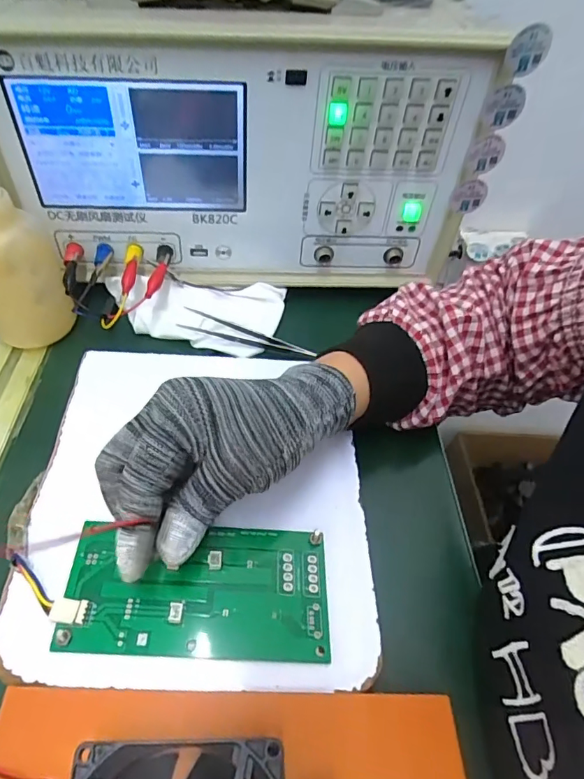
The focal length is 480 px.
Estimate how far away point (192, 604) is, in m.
0.245
